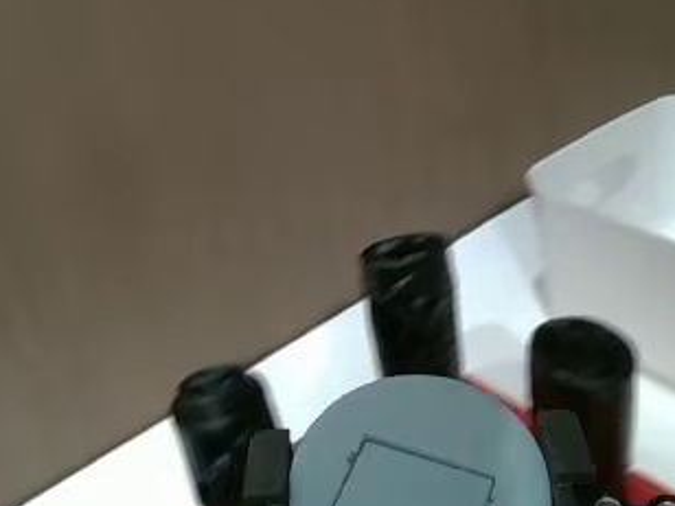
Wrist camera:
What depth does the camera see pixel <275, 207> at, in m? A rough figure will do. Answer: Pixel <275, 207> sits about 0.61 m away.
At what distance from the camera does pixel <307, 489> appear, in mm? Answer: Estimated at 173 mm.
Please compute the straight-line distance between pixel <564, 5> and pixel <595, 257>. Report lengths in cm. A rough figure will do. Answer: The distance is about 29 cm.
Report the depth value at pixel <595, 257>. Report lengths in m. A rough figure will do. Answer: It's 0.55 m away.
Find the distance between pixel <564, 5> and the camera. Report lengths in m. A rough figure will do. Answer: I'd estimate 0.74 m.
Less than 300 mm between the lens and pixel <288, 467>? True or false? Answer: True.
